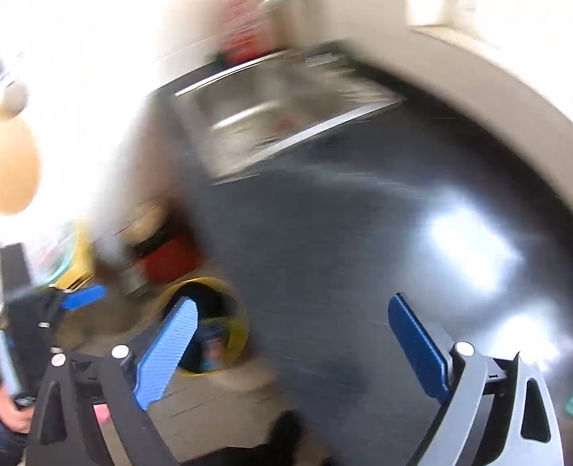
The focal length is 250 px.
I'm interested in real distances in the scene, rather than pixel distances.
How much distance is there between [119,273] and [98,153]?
613 millimetres

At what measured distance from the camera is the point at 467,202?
301mm

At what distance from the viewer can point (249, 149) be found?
0.673 metres

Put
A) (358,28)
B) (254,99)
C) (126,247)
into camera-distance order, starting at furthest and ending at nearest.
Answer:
(126,247), (254,99), (358,28)

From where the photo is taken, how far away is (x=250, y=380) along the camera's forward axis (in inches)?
25.83

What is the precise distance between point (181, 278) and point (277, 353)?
3.530ft

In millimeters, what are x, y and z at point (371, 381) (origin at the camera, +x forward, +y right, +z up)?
(213, 86, -152)

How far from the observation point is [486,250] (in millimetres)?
260

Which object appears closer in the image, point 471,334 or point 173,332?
point 173,332

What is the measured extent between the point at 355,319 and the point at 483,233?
0.732 feet

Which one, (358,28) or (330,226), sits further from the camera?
(358,28)

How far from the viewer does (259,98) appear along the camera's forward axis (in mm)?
746

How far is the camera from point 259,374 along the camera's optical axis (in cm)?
66.4

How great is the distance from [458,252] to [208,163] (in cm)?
41.6

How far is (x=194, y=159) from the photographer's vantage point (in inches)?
16.95

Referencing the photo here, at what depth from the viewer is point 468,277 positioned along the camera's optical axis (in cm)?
24.7

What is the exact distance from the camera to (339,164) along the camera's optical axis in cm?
36.9

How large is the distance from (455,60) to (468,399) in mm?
523

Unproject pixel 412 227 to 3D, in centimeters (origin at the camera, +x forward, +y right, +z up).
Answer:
(29.6, 16.4, 0.7)

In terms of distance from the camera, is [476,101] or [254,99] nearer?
[476,101]

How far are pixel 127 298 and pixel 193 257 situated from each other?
16.35 inches

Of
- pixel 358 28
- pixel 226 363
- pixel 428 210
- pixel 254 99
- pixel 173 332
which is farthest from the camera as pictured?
pixel 254 99

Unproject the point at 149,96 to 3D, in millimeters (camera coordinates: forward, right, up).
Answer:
(735, -520, 511)
